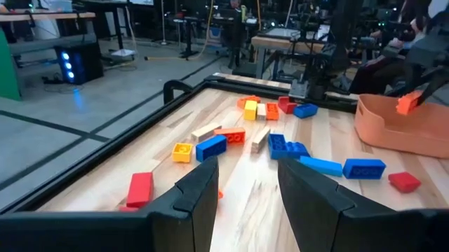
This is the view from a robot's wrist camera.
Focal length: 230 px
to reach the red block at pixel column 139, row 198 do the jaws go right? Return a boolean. False
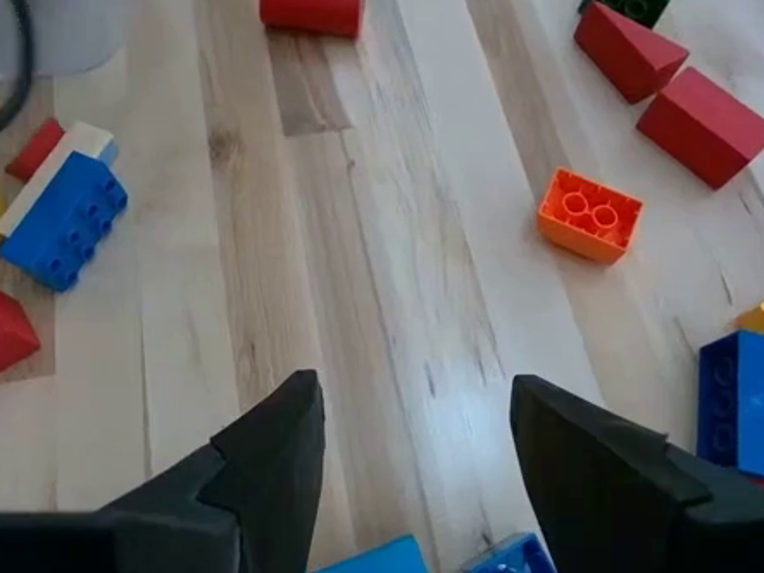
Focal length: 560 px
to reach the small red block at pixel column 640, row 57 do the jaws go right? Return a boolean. True
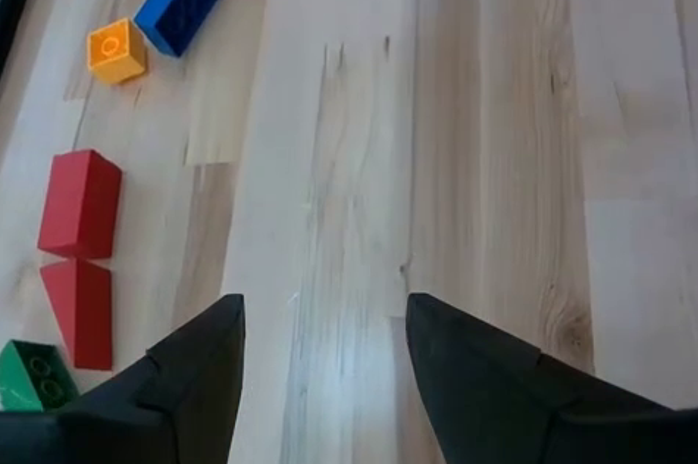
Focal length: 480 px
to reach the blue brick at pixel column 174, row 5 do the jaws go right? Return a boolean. False
